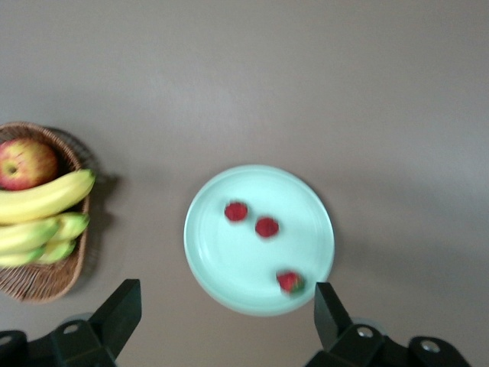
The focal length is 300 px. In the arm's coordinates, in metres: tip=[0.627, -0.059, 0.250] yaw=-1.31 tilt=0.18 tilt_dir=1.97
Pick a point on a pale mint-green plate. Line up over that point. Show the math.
Pale mint-green plate: pixel (234, 264)
Where the gripper would land: (270, 212)
Error right in the picture: about -0.052 m
Error up in the picture: about -0.076 m
Picture right, in the arm's axes = (cos(yaw), sin(yaw)) = (cos(-1.31), sin(-1.31)) = (0.258, -0.966)
Picture up, in the arm's axes = (-sin(yaw), cos(yaw)) = (0.966, 0.258)
Move = error right * picture right + error up * picture up = -0.052 * (0.258, -0.966) + (-0.076) * (0.966, 0.258) = (-0.087, 0.031) m
New position = tip + move = (0.627, -0.059) + (-0.087, 0.031) = (0.540, -0.028) m
Length of the move = sqrt((-0.087)^2 + 0.031^2) = 0.092 m
Already lined up (within 0.02 m)? 0.092 >= 0.02, so no
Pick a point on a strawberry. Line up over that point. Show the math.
Strawberry: pixel (291, 280)
Where the gripper would land: (270, 212)
Error right in the picture: about 0.028 m
Error up in the picture: about -0.086 m
Picture right, in the arm's axes = (cos(yaw), sin(yaw)) = (cos(-1.31), sin(-1.31)) = (0.258, -0.966)
Picture up, in the arm's axes = (-sin(yaw), cos(yaw)) = (0.966, 0.258)
Move = error right * picture right + error up * picture up = 0.028 * (0.258, -0.966) + (-0.086) * (0.966, 0.258) = (-0.076, -0.049) m
New position = tip + move = (0.627, -0.059) + (-0.076, -0.049) = (0.551, -0.108) m
Length of the move = sqrt((-0.076)^2 + (-0.049)^2) = 0.090 m
Already lined up (within 0.02 m)? 0.090 >= 0.02, so no
